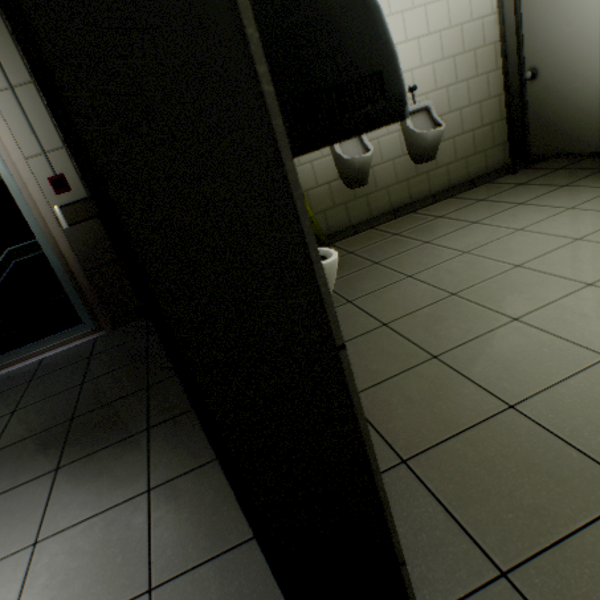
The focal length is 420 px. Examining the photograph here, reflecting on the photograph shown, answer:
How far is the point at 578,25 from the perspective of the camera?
375 centimetres

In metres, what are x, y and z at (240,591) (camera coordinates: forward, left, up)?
(1.30, 0.19, -0.93)

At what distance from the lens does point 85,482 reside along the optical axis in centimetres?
201

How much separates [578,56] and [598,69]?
0.23 m

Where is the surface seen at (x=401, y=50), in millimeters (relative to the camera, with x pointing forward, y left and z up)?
(4224, -977, 2385)

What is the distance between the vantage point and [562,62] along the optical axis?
3.99m

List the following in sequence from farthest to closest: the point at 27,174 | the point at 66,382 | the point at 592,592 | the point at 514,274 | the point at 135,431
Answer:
the point at 27,174
the point at 66,382
the point at 514,274
the point at 135,431
the point at 592,592

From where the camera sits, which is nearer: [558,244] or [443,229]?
[558,244]

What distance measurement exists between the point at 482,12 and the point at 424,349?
12.9ft

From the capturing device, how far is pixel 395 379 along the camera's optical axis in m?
2.08

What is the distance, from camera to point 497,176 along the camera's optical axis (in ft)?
16.3

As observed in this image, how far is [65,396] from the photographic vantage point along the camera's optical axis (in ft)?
9.73

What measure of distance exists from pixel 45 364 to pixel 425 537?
3557mm

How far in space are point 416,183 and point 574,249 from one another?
2.14 m

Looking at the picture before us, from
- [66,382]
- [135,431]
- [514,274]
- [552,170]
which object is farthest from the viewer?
[552,170]

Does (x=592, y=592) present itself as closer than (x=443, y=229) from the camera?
Yes

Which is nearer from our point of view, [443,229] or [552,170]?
[443,229]

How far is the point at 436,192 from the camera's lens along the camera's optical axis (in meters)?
4.78

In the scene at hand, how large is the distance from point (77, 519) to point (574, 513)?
6.22ft

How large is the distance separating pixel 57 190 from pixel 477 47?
168 inches

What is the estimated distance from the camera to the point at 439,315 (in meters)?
2.53

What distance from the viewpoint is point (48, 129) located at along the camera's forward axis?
11.3 ft

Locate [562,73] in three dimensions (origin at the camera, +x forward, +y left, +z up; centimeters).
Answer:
(403, -239, 205)
